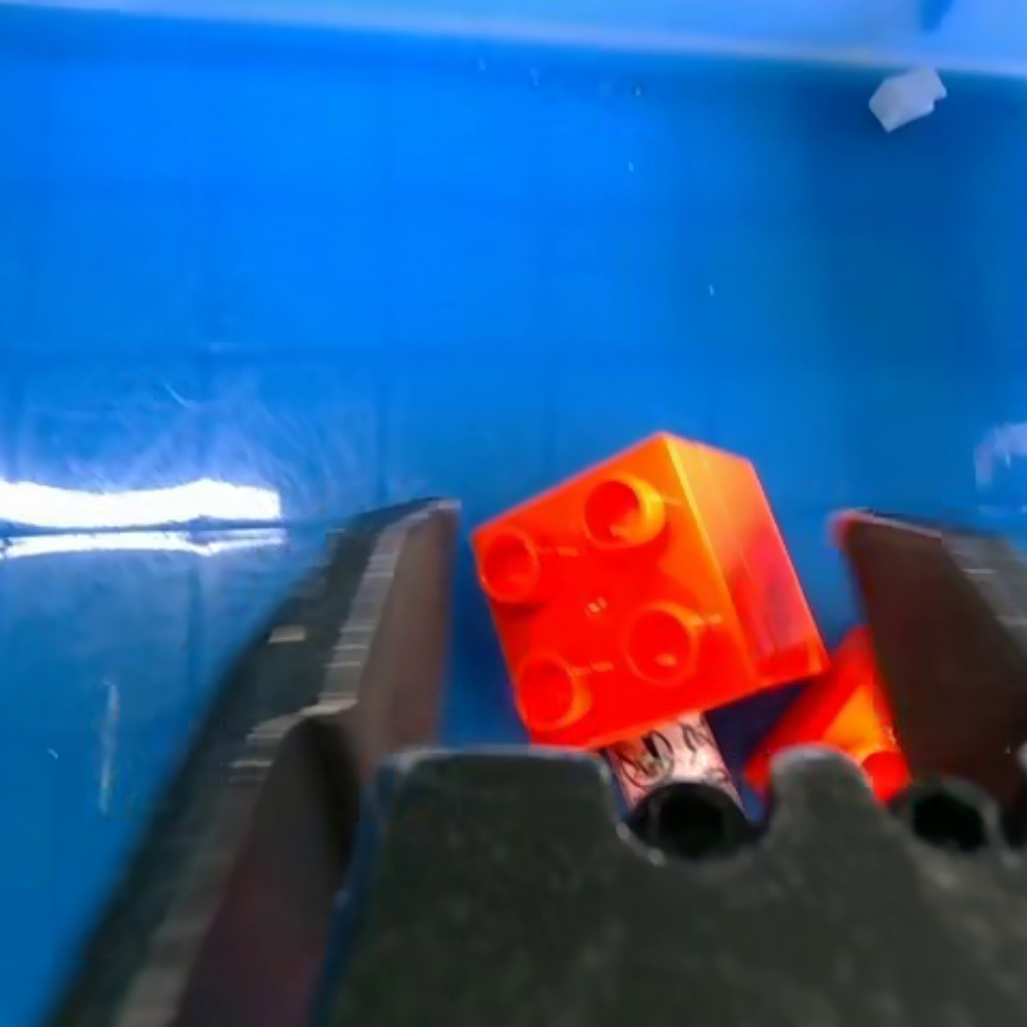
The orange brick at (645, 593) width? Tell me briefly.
The orange brick at (645, 593) has a width of 4.1 cm.
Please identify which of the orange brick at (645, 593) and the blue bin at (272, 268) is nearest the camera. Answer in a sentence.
Between the blue bin at (272, 268) and the orange brick at (645, 593), the nearer to the camera turns out to be the orange brick.
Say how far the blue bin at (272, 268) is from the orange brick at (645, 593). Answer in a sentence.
Measured in 3D, the distance from the blue bin at (272, 268) to the orange brick at (645, 593) is 8.0 cm.
